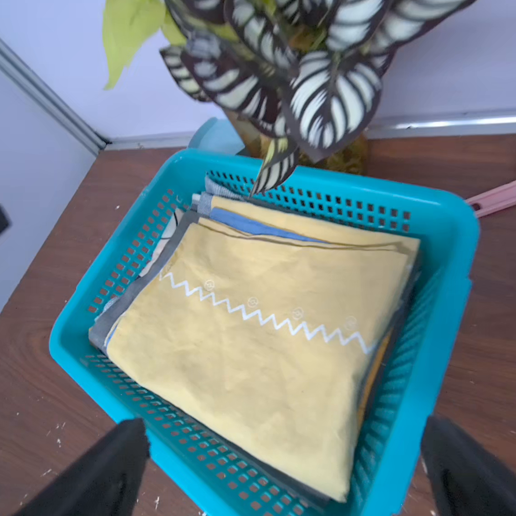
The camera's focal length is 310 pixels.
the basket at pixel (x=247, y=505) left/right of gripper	left
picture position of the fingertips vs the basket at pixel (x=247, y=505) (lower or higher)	higher
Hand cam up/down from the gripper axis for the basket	down
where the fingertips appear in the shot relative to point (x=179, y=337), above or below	below
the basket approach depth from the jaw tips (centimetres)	5
